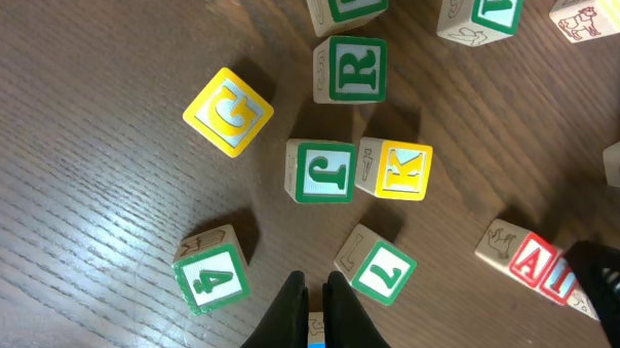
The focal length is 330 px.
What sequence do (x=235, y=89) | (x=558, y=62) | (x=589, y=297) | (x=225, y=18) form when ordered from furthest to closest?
(x=558, y=62) → (x=589, y=297) → (x=225, y=18) → (x=235, y=89)

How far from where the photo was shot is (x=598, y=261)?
0.630 ft

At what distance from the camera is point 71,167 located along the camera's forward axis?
164 mm

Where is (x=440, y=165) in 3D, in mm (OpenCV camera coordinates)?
(85, -5, 214)

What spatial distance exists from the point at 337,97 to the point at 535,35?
6.14 inches

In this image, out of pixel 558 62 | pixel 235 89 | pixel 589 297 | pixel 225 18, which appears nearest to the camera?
pixel 235 89

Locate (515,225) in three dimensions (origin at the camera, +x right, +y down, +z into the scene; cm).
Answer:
(14.8, 3.7, 23.7)

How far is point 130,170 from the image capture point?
17.1 centimetres

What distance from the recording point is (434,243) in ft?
0.732

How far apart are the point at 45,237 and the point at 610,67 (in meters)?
0.371

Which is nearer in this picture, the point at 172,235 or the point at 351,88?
the point at 351,88

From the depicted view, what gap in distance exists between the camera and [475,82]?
21.1 centimetres

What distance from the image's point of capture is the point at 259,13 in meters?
0.173

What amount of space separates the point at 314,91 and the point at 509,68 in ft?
0.441

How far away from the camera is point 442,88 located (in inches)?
8.10

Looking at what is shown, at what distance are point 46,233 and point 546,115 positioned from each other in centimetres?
31.1

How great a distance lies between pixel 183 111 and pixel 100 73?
0.041 meters

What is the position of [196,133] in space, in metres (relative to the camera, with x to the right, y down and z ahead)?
(-0.060, -0.021, 0.176)

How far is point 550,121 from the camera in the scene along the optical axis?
23.0cm

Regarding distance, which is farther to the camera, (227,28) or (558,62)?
(558,62)

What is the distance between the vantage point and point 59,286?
17.2cm

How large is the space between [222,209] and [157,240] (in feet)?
0.124
